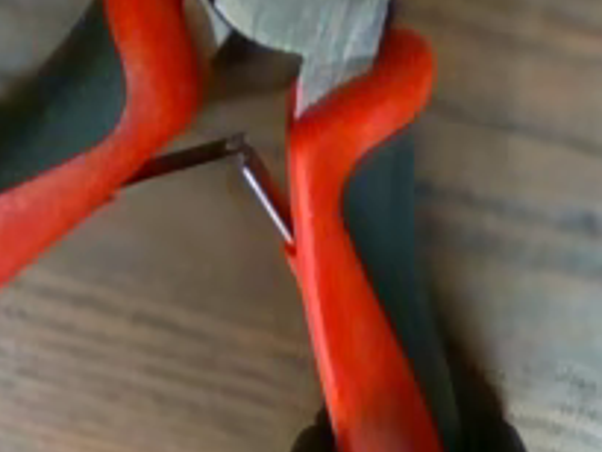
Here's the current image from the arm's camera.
(1) What's the distance to the spot at pixel (x=1, y=406) from the camera position in centimetres? Format: JSON
Solution: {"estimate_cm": 9.9}
(2) how far away is the spot at pixel (x=268, y=239) from the spot at pixel (x=494, y=250)
In centimetres, please. Format: JSON
Solution: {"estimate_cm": 2.0}
(3) depth from camera for the spot at pixel (x=550, y=350)
In centimetres, please. Format: JSON
Solution: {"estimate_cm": 8.9}
